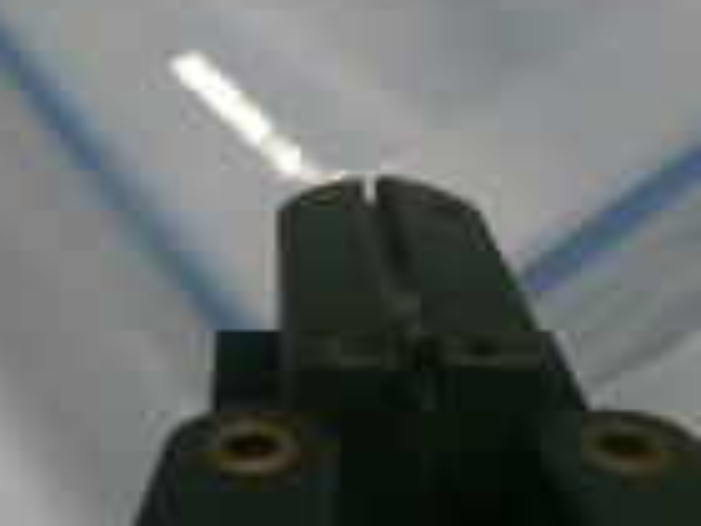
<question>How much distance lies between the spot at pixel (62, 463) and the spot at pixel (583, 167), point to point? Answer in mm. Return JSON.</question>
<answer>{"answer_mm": 111}</answer>
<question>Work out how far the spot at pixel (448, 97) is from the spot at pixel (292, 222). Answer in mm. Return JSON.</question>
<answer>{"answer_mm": 43}</answer>
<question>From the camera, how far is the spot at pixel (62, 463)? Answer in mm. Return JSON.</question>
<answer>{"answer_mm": 194}</answer>
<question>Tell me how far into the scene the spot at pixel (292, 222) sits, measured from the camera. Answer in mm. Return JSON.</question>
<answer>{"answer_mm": 111}</answer>
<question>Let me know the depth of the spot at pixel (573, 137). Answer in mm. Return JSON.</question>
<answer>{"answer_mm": 138}</answer>
